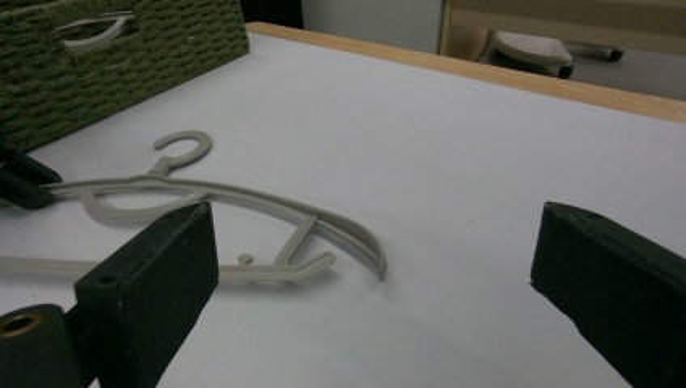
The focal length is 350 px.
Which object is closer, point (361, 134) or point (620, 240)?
point (620, 240)

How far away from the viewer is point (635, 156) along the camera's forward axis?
0.30 metres

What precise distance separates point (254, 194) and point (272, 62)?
0.945 ft

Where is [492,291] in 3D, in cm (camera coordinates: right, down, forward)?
(9.3, 6.1, 21.6)

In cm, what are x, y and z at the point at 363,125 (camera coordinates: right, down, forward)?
(2.2, -7.1, 36.6)

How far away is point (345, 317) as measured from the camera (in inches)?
8.28

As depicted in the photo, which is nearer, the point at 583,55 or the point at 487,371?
the point at 487,371

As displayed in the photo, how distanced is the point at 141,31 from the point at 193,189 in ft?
0.80

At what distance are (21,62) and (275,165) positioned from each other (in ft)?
0.90

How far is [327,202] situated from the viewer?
0.28 metres

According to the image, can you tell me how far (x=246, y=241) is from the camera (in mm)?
260

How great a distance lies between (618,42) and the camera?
1.14 m

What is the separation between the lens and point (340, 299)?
8.66 inches

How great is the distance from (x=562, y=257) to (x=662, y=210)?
0.24 meters

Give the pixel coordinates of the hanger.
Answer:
(243,194)

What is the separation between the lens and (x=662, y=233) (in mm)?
239

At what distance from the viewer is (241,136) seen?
367mm

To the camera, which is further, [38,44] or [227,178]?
[38,44]
